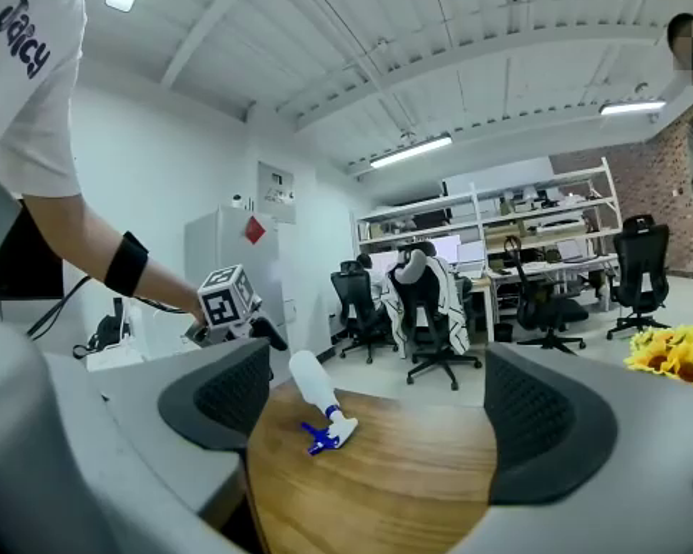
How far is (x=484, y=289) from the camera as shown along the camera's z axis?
1.744 meters

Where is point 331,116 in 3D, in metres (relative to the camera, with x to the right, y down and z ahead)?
(-0.215, -1.719, 1.968)

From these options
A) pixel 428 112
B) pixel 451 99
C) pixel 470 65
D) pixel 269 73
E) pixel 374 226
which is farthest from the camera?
pixel 374 226

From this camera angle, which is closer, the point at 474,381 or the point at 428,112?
the point at 474,381

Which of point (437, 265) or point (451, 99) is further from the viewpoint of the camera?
point (451, 99)

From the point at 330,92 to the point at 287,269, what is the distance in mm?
1912

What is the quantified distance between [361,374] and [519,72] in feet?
11.791

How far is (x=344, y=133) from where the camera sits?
2.560 meters

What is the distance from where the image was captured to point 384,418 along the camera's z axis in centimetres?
43.4

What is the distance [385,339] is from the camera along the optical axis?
9.095 ft

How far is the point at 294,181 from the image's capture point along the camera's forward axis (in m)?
2.265

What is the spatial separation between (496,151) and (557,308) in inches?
104.60

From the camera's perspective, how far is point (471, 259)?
2137 mm

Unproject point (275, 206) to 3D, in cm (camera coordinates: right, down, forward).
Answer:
(-72.2, -68.0, 207.0)

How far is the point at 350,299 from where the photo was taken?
2360mm

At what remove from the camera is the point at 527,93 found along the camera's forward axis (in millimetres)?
1473

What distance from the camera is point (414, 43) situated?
1.137 metres

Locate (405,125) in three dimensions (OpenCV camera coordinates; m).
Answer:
(0.753, -2.015, 2.365)

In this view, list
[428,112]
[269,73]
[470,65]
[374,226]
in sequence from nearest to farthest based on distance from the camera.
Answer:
[470,65]
[269,73]
[428,112]
[374,226]

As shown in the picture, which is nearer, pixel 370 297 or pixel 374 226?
pixel 370 297

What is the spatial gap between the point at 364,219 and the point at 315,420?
3.281 meters

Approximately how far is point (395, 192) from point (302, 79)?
8.642ft

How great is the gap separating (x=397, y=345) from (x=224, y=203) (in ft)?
7.665
